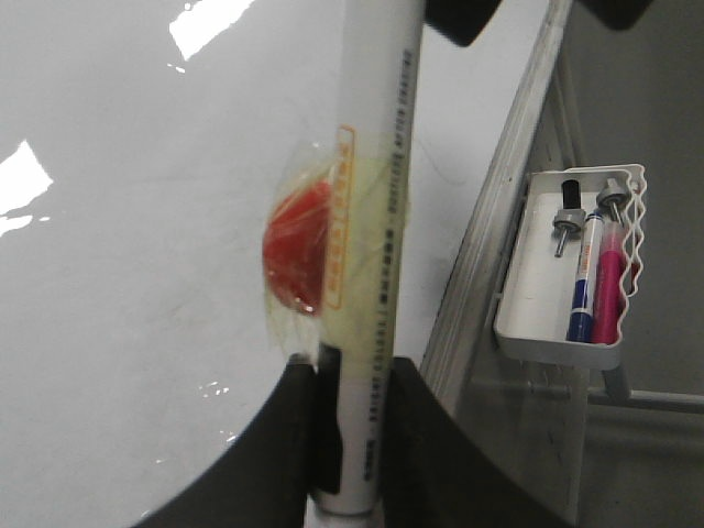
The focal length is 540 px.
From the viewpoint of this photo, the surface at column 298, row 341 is 20.8cm away.
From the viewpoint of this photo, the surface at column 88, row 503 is 15.9cm away.
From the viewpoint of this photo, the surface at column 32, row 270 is 18.5cm away.
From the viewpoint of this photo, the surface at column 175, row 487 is 17.0cm away.
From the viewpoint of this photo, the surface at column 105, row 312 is 18.7cm away.
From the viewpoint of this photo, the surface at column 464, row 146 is 31.6cm away.
